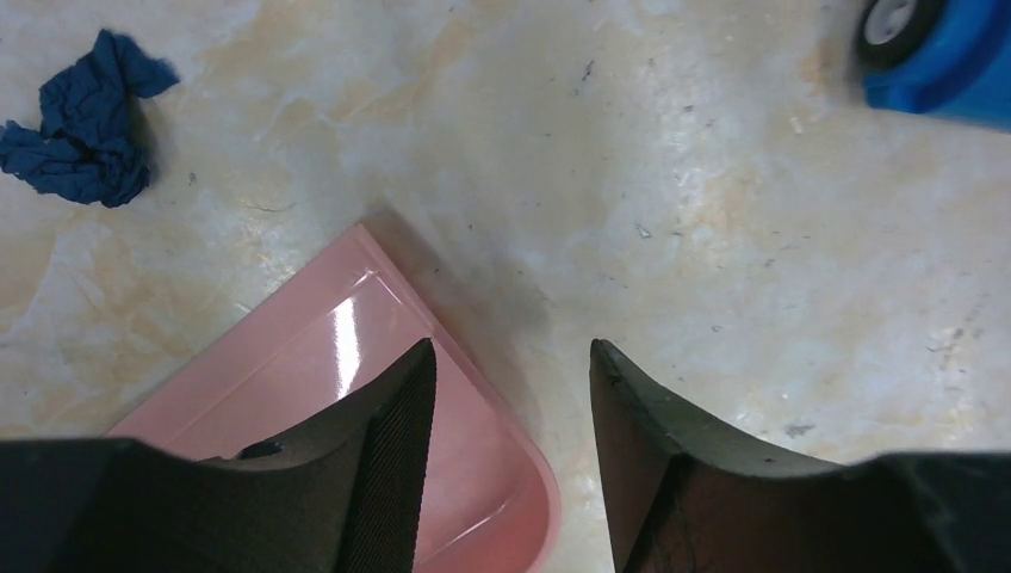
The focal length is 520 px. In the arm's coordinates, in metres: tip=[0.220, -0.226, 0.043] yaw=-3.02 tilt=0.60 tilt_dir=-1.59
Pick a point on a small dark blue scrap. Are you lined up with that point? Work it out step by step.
Small dark blue scrap: at (79, 160)
Where the gripper would land, going straight down: (506, 320)
Gap right in the image ≈ -0.115 m
Gap up in the image ≈ 0.055 m
Image right, in the arm's axes = (cos(yaw), sin(yaw)) = (cos(-3.02), sin(-3.02)) = (-0.993, -0.121)
Image up, in the arm's axes = (-sin(yaw), cos(yaw)) = (0.121, -0.993)
Move = gap right * image right + gap up * image up = -0.115 * (-0.993, -0.121) + 0.055 * (0.121, -0.993) = (0.121, -0.041) m
New position = tip + move = (0.220, -0.226) + (0.121, -0.041) = (0.341, -0.267) m
Length of the move = sqrt(0.121^2 + (-0.041)^2) = 0.128 m
Lined up (within 0.02 m)? 0.128 >= 0.02, so no
